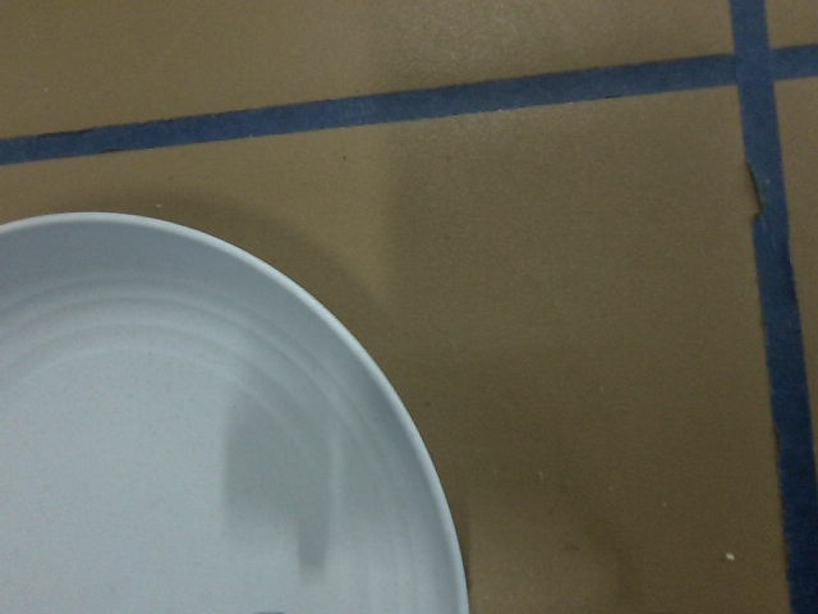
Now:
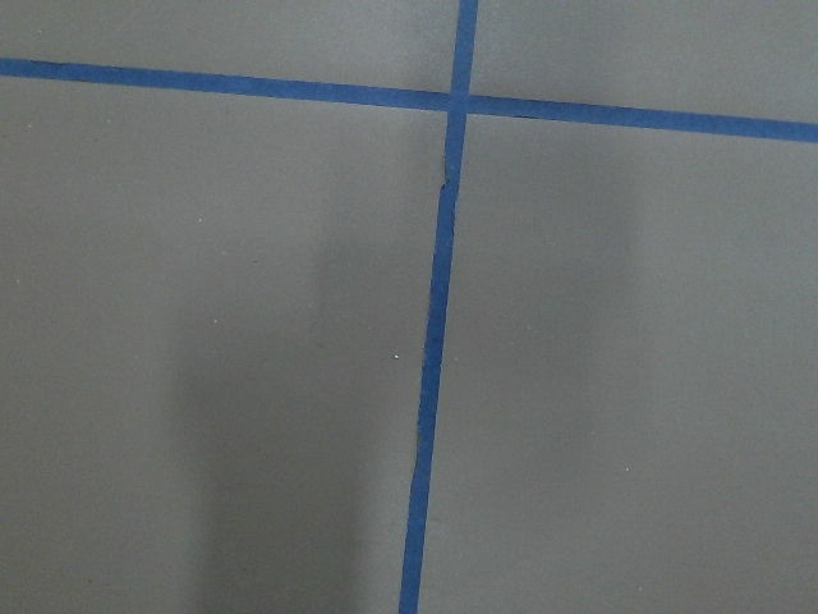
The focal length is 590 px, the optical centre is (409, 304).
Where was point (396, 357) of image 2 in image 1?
[730, 554]
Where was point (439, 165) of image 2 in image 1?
[740, 182]
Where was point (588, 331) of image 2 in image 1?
out of view
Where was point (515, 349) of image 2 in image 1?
out of view
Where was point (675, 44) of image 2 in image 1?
out of view
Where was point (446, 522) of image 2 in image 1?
out of view
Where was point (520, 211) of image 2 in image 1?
out of view
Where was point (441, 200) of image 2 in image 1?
[759, 243]
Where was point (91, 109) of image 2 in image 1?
[137, 197]
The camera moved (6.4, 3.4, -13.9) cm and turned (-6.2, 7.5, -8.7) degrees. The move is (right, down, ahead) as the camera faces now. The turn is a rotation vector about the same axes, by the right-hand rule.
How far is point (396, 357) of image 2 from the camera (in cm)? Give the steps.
Same point in image 1: (730, 554)
Lens distortion: small
Without the rotation = (730, 554) rotated by (6.2, -7.5, 8.7) degrees = (594, 506)
Disparity in x = 594 - 396 = 198 px
Pixels from centre = 594 - 409 = 185 px
Depth = (focal length * move right - pixels from centre * move ahead) / disparity = (590 * 6.4 - 185 * (-13.9)) / 198 = (3776 - (-2571.5)) / 198 = 6347.5 / 198 = 32.1 cm
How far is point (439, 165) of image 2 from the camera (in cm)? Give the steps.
Same point in image 1: (740, 182)
Lens distortion: small
Without the rotation = (740, 182) rotated by (6.2, -7.5, 8.7) degrees = (670, 168)
Disparity in x = 670 - 439 = 231 px
Pixels from centre = 670 - 409 = 261 px
Depth = (focal length * move right - pixels from centre * move ahead) / disparity = (590 * 6.4 - 261 * (-13.9)) / 231 = (3776 - (-3627.9)) / 231 = 7403.9 / 231 = 32.1 cm
